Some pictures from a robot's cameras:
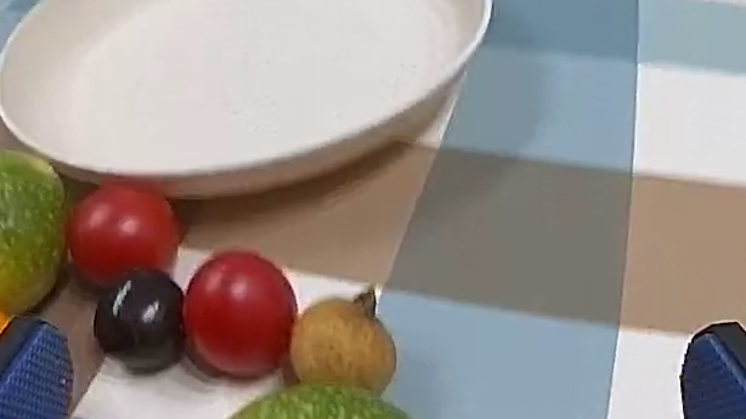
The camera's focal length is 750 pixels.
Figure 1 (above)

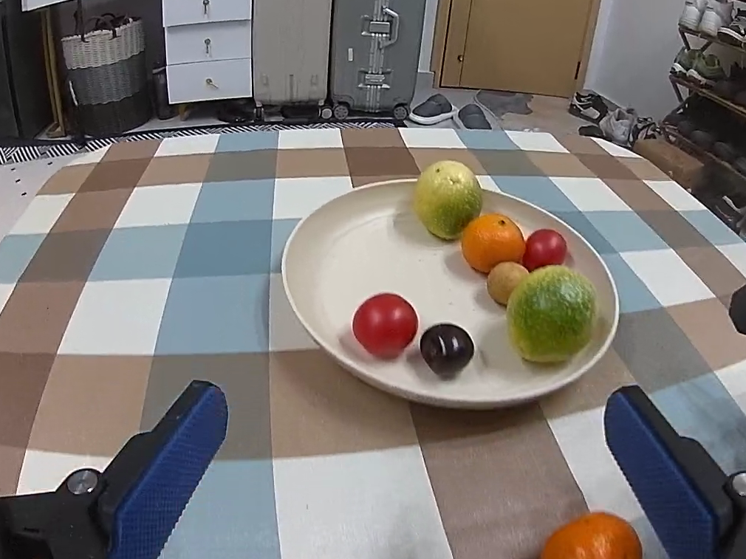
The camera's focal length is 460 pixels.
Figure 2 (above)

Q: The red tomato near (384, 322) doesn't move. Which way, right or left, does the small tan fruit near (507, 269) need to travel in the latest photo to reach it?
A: left
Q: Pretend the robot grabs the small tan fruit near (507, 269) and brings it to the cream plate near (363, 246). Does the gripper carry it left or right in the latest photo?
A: left
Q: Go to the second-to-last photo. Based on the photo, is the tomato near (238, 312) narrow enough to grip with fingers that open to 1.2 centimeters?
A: no
